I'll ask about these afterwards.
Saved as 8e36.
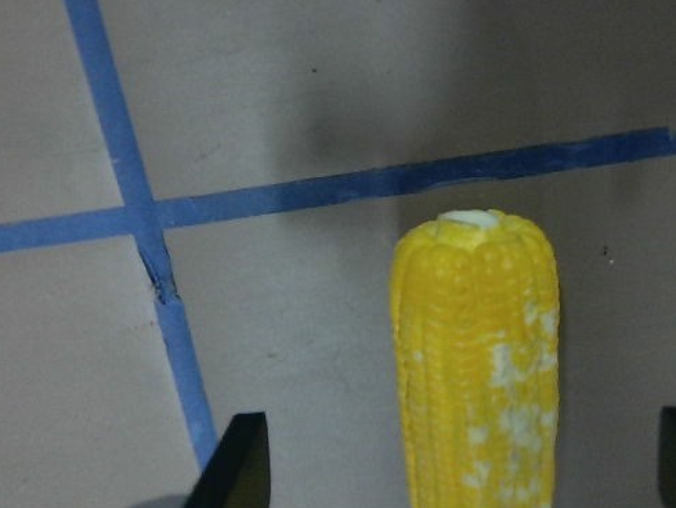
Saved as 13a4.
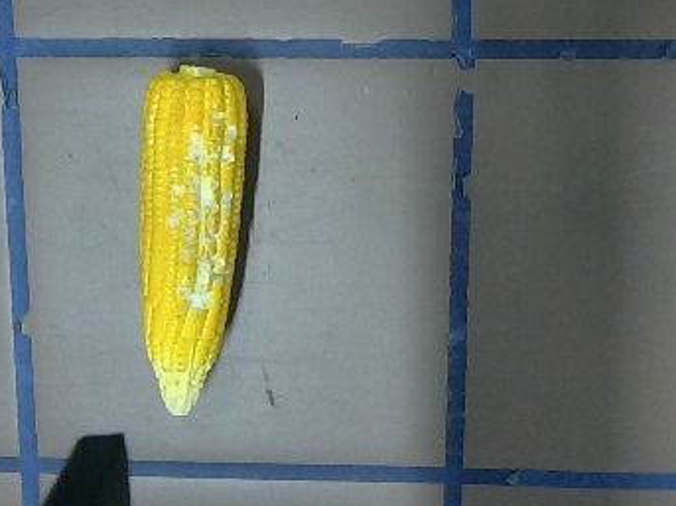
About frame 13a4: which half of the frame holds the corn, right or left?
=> left
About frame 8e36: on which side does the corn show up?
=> right
